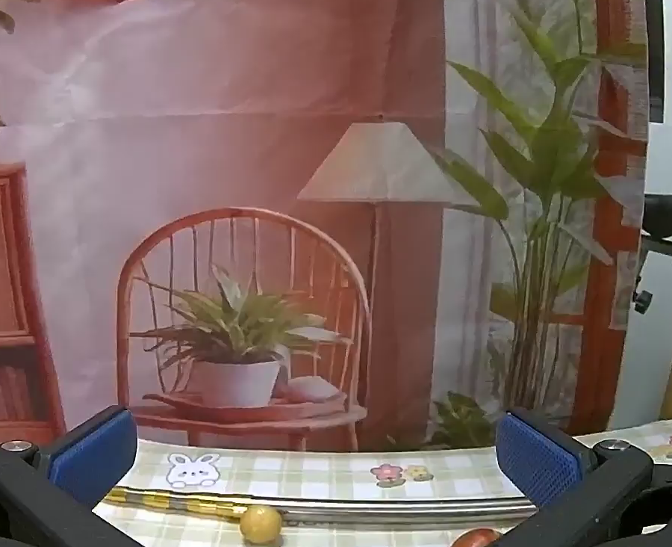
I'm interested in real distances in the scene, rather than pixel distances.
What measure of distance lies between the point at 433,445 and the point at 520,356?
0.735 feet

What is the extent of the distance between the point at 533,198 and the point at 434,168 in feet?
0.577

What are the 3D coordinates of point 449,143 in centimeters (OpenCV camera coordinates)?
(17.3, -19.8, 82.6)

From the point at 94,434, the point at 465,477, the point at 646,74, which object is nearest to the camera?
the point at 94,434

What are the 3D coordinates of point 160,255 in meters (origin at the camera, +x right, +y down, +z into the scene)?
(-0.272, -0.028, 0.838)

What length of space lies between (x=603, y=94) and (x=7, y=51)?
98.0 centimetres

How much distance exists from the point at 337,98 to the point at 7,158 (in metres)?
0.536

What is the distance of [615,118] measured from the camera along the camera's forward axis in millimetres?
835

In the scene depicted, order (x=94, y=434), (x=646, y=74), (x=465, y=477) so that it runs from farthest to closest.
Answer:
(x=646, y=74), (x=465, y=477), (x=94, y=434)

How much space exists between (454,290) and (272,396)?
1.146ft

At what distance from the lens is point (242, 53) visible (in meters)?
0.765

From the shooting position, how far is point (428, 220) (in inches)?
33.71

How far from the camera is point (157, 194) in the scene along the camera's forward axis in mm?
811

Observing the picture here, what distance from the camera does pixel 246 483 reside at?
2.210ft

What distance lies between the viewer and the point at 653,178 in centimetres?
128.6

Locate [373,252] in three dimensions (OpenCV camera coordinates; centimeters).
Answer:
(5.8, -3.2, 86.4)

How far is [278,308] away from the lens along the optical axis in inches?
34.48

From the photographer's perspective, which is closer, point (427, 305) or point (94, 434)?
point (94, 434)

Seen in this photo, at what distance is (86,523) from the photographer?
68mm

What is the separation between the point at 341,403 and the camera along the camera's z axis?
3.064 feet

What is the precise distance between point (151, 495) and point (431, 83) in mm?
689

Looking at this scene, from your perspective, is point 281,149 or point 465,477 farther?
point 281,149
